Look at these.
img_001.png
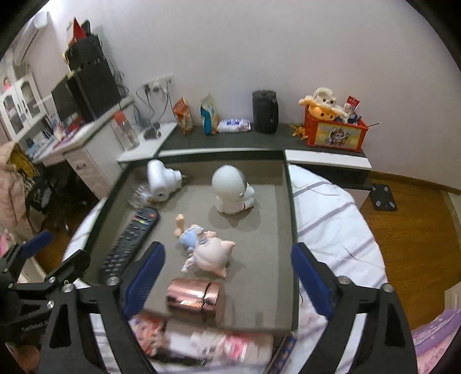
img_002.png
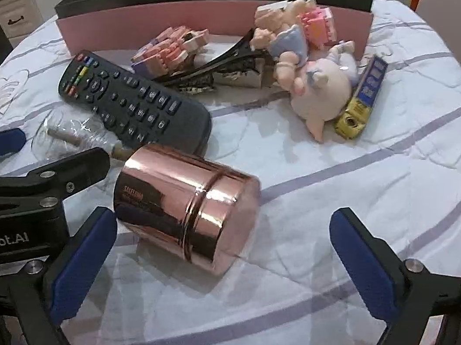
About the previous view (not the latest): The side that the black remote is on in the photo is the left.
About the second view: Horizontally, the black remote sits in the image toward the left.
